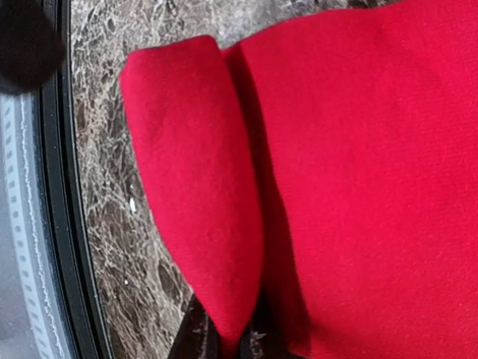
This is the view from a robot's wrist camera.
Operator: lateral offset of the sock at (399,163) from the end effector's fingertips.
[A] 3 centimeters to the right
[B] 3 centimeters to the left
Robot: [A]
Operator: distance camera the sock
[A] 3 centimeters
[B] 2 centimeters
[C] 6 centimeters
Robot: [C]
